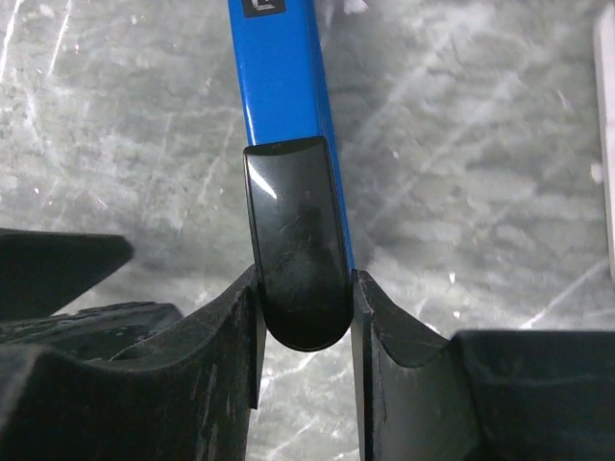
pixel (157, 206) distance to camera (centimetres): 22.3
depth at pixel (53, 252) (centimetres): 18.7
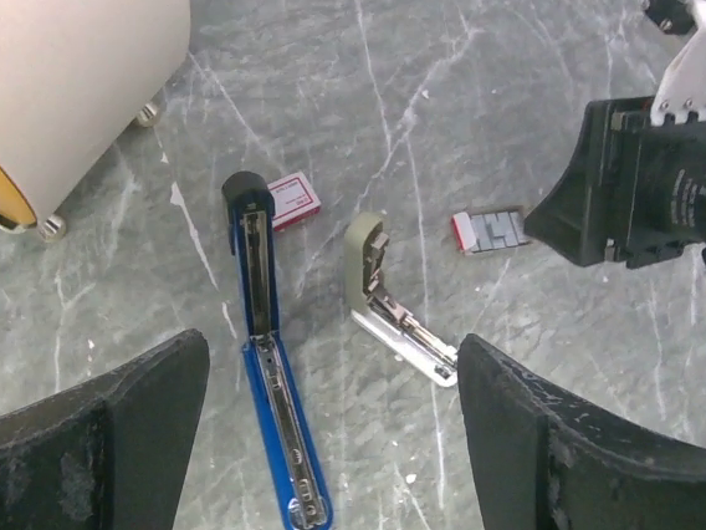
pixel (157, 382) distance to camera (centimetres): 10.9
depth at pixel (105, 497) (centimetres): 8.6
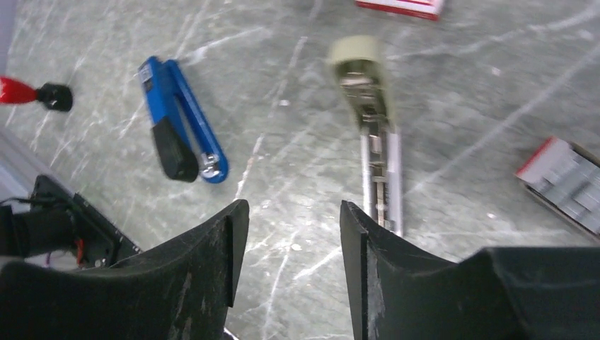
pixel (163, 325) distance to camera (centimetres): 7.2
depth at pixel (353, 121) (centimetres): 27.3
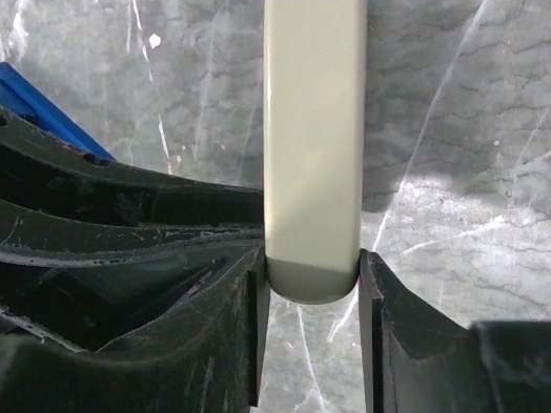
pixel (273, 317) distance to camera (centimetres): 26.1
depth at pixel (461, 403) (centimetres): 4.4
